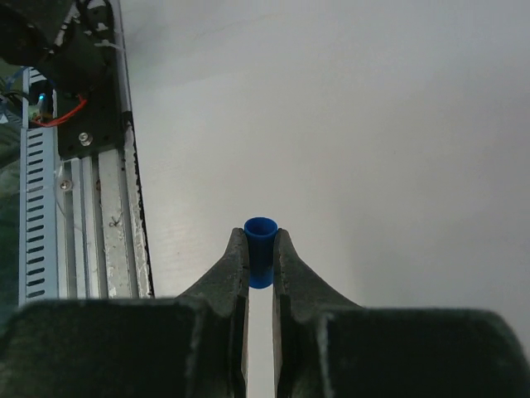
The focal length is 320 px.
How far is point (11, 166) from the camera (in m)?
0.352
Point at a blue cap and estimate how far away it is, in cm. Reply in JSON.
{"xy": [260, 228], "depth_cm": 14.4}
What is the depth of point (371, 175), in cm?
30.7
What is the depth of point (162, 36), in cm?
38.9
